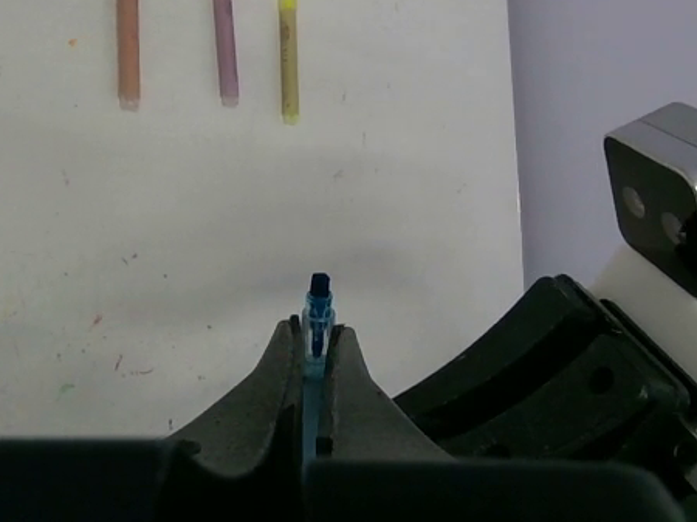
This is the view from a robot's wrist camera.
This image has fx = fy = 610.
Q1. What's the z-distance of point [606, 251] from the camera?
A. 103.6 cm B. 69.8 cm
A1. B.

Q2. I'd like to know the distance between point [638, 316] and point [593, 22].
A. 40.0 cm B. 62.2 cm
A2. B.

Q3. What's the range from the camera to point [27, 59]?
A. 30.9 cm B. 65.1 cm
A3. A.

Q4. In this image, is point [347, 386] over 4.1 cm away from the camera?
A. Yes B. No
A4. A.

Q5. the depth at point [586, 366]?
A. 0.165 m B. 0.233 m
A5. A.

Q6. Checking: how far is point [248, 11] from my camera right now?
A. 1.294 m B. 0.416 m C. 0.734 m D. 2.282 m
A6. B.

